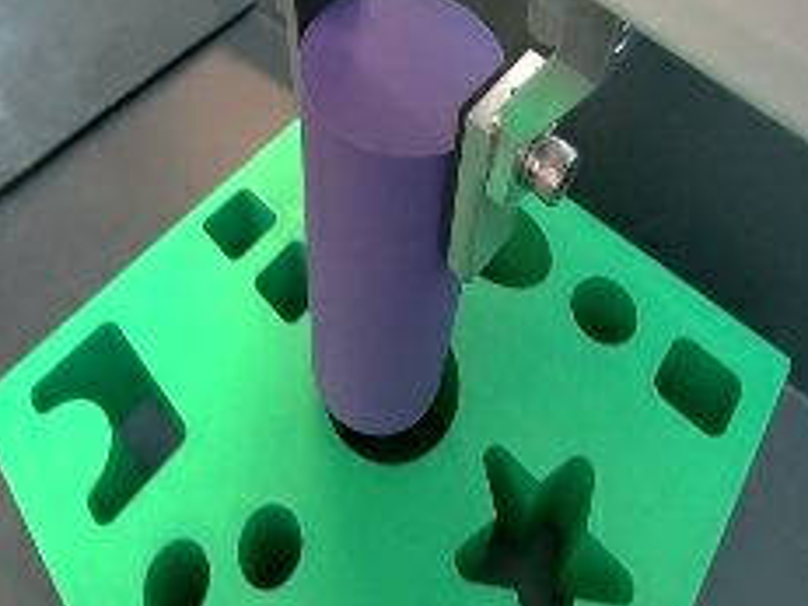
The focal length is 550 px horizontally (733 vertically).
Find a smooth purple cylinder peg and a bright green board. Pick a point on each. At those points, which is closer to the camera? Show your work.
Smooth purple cylinder peg: at (386, 71), depth ≈ 13.0 cm
Bright green board: at (603, 401), depth ≈ 20.5 cm
Compare the depths: 13.0 < 20.5
Closer to the camera: smooth purple cylinder peg
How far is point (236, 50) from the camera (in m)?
0.41
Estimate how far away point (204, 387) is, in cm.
21.5
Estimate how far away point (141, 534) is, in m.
0.19
